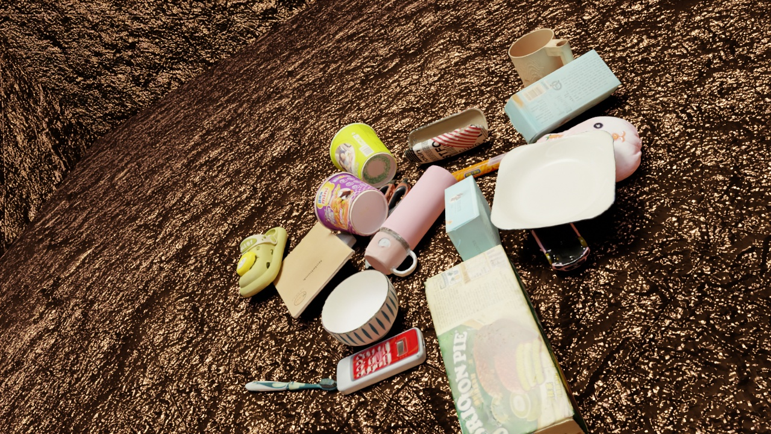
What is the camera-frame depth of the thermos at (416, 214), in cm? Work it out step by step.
Opposite edges: (437, 165), (383, 273)
Actual span parallel to the image plane ~ 19.9 cm
Span in the image = sqrt((437 - 383)**2 + (273 - 165)**2) = 121 px
Focal length ~ 550 px
Distance from the camera = focal length * actual span / span in the image = 550 * 19.9 / 121 = 90.5 cm
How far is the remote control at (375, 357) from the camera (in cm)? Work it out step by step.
Opposite edges: (336, 381), (424, 342)
Actual span parallel to the image plane ~ 13.2 cm
Span in the image = sqrt((424 - 336)**2 + (381 - 342)**2) = 96 px
Distance from the camera = focal length * actual span / span in the image = 550 * 13.2 / 96 = 75.6 cm
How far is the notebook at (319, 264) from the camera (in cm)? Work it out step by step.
Opposite edges: (352, 235), (287, 308)
Actual span parallel to the image plane ~ 17.7 cm
Span in the image = sqrt((352 - 287)**2 + (308 - 235)**2) = 98 px
Distance from the camera = focal length * actual span / span in the image = 550 * 17.7 / 98 = 99.3 cm
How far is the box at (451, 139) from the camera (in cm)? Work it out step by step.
Opposite edges: (404, 154), (487, 123)
Actual span parallel to the image plane ~ 16.9 cm
Span in the image = sqrt((487 - 404)**2 + (154 - 123)**2) = 89 px
Distance from the camera = focal length * actual span / span in the image = 550 * 16.9 / 89 = 104.4 cm
